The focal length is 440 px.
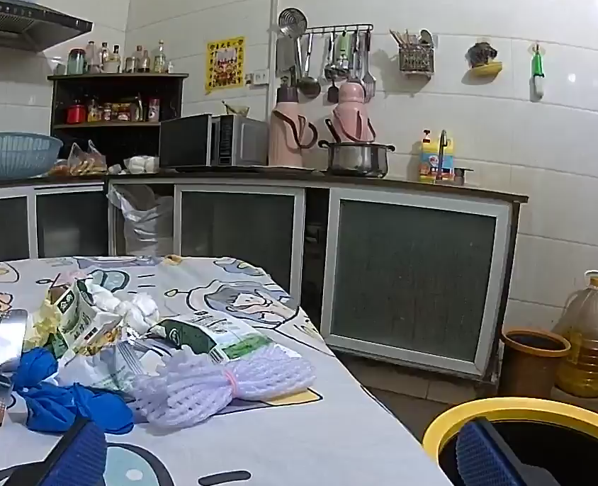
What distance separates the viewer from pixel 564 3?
59.89 inches

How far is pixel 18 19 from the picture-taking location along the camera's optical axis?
5.054ft

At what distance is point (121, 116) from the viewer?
8.134ft

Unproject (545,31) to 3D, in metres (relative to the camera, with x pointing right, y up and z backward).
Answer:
(1.118, 0.998, -1.591)

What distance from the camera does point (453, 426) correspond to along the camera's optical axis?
1.348 ft

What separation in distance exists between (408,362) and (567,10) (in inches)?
68.60

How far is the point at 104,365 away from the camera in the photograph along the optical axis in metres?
0.321

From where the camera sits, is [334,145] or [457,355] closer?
[457,355]

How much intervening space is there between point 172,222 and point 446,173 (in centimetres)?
122.2

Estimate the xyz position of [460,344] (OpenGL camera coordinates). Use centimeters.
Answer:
(54.8, -33.1, -137.7)

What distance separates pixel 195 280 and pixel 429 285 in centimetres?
90.6

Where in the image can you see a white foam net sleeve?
(211, 385)

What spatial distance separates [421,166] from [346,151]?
1.530 feet

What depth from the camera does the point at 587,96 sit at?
1551 mm

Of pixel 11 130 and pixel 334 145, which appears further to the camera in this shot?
pixel 11 130

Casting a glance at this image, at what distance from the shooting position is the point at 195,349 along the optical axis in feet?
1.359

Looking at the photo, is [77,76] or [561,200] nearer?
[561,200]

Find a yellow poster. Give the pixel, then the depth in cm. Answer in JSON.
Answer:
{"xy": [224, 63], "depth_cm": 232.9}

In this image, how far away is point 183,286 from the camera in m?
0.703
